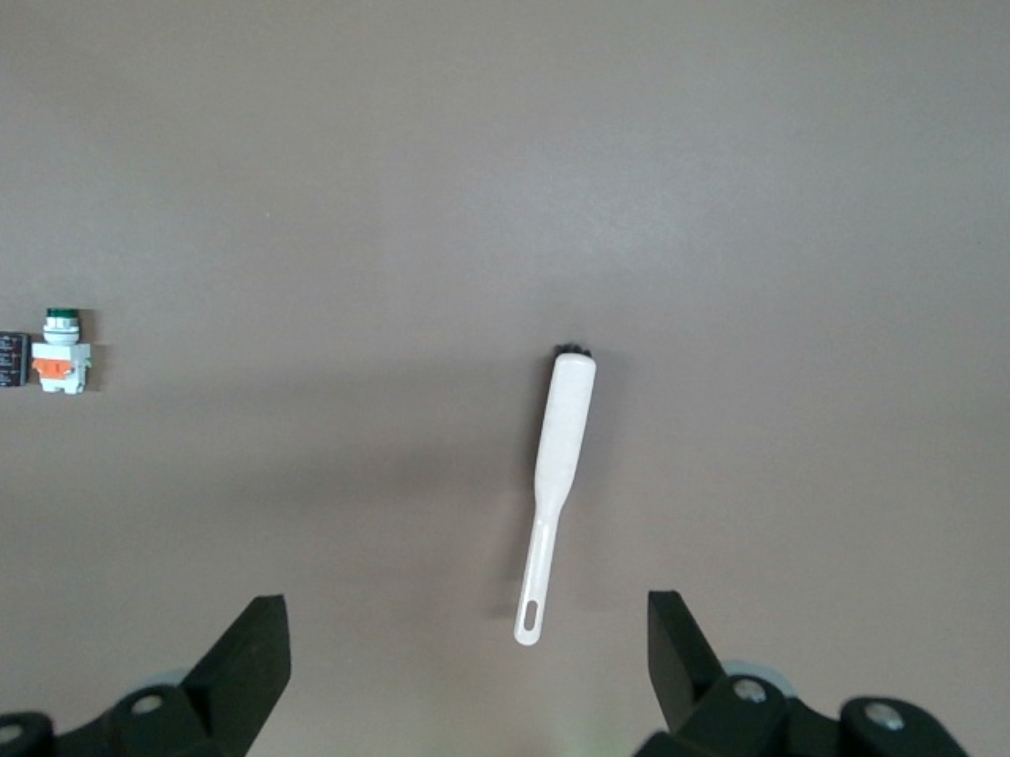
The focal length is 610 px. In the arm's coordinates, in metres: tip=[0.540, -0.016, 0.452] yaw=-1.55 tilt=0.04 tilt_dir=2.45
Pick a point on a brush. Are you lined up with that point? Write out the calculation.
Brush: pixel (565, 413)
Spot straight below the gripper: (504, 375)
Offset right in the image ≈ 0.058 m
Offset up in the image ≈ -0.031 m
Image right, in the arm's axes = (cos(yaw), sin(yaw)) = (cos(-1.55), sin(-1.55)) = (0.021, -1.000)
Image up, in the arm's axes = (-sin(yaw), cos(yaw)) = (1.000, 0.021)
Move = offset right · image right + offset up · image up = 0.058 · (0.021, -1.000) + (-0.031) · (1.000, 0.021) = (-0.030, -0.059) m
Goal = tip + move = (0.540, -0.016) + (-0.030, -0.059) = (0.510, -0.075) m
Length of the move = √((-0.030)² + (-0.059)²) = 0.066 m
Lined up (within 0.02 m)? 0.066 ≥ 0.02, so no
